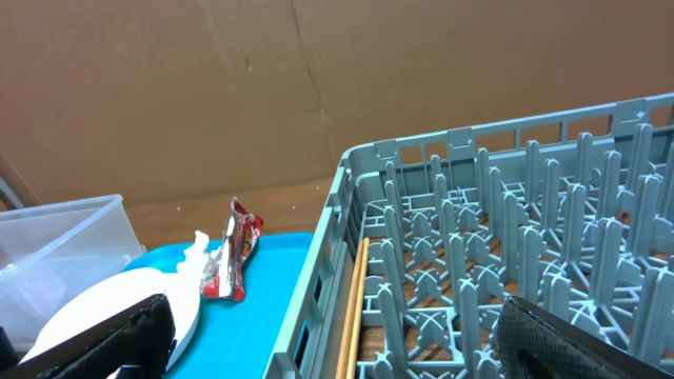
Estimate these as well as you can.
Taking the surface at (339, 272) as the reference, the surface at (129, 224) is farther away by 20.2 cm.
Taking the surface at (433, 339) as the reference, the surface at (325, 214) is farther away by 4.5 cm.
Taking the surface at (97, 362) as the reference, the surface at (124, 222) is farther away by 43.2 cm.
